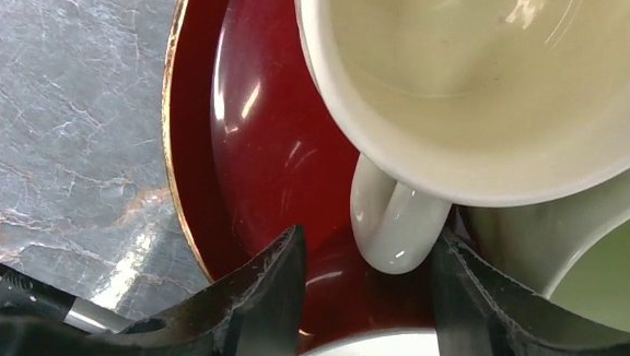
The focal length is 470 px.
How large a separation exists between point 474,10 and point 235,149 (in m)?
0.106

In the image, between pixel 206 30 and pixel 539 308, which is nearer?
pixel 539 308

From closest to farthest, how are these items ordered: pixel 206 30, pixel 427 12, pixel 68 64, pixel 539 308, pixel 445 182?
pixel 539 308, pixel 445 182, pixel 427 12, pixel 206 30, pixel 68 64

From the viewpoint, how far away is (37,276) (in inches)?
9.25

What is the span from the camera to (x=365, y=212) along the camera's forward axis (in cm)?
13.5

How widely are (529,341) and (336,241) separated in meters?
0.150

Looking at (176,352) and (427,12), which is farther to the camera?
(427,12)

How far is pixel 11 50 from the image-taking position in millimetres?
182

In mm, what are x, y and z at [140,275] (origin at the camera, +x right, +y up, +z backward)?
(-82, -46, -234)

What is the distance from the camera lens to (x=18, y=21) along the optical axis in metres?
0.177

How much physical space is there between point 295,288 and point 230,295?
0.114 feet

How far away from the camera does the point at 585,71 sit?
11.0cm

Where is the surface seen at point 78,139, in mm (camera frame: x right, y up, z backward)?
(-93, 15, -199)

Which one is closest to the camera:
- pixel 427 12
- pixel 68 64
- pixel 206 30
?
pixel 427 12

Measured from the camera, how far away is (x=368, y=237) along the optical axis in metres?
0.134

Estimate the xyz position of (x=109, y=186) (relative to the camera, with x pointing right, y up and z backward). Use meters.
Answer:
(-0.085, -0.004, -0.210)

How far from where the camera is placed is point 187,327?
7.5cm

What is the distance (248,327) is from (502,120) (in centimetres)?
8.3

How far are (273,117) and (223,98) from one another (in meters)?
0.020

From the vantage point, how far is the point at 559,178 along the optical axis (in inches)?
3.94

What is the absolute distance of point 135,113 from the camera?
0.193 meters

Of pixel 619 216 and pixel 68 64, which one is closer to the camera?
pixel 619 216

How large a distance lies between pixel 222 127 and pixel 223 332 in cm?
12.7
